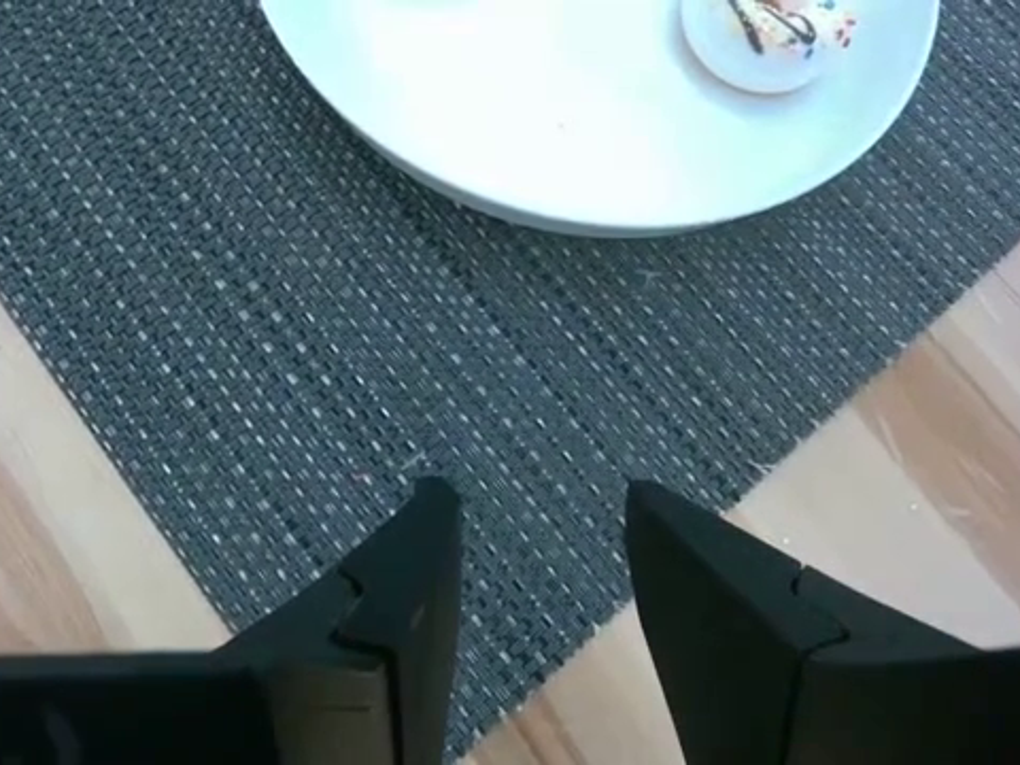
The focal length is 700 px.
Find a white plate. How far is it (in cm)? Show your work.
Position in the image: (547, 107)
Edges: (345, 117), (895, 117)
Size in pixels = 895 − 345 = 550 px
True size ≈ 14.2 cm
Depth = focal length × true size ÷ size in pixels = 700 × 14.2 ÷ 550 = 18.1 cm
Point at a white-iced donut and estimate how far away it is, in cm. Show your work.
Position in the image: (768, 43)
Edges: (691, 46), (844, 46)
Size in pixels = 844 − 691 = 153 px
True size ≈ 4.2 cm
Depth = focal length × true size ÷ size in pixels = 700 × 4.2 ÷ 153 = 19.2 cm
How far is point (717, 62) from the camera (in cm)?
19.6
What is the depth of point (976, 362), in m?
0.19
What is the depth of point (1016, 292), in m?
0.20
